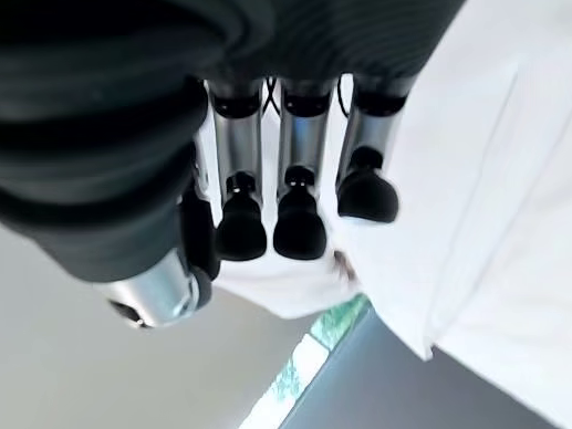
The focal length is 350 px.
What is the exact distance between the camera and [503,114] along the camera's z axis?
271 mm

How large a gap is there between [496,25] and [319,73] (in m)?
0.213

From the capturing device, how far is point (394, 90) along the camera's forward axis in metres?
0.111

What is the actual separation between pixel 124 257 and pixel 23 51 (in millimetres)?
42

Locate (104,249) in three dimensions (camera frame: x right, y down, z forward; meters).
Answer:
(-0.036, 0.007, 0.065)

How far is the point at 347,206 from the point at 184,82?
7.8cm

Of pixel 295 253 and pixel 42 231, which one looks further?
pixel 295 253

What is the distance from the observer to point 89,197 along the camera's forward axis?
57 mm

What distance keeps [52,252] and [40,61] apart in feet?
0.131

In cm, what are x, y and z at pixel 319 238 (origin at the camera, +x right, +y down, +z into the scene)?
(1.2, 0.9, 12.7)

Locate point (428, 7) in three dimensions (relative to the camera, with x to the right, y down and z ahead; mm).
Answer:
(25, -36, 67)

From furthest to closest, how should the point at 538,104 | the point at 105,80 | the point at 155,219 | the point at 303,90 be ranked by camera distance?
the point at 538,104, the point at 303,90, the point at 155,219, the point at 105,80

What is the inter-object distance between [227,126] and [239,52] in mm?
55

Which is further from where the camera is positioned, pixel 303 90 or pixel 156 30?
pixel 303 90

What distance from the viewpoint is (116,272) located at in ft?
0.242

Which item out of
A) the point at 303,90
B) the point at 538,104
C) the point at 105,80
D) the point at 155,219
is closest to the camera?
the point at 105,80

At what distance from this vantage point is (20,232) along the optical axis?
0.058 meters

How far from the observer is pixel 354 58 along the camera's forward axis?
0.077 m

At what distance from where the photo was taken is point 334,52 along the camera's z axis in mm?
74

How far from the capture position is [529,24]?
0.228m

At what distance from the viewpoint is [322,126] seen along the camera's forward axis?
0.131 metres

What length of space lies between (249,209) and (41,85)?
9.1 cm

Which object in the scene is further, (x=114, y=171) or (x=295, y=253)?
(x=295, y=253)
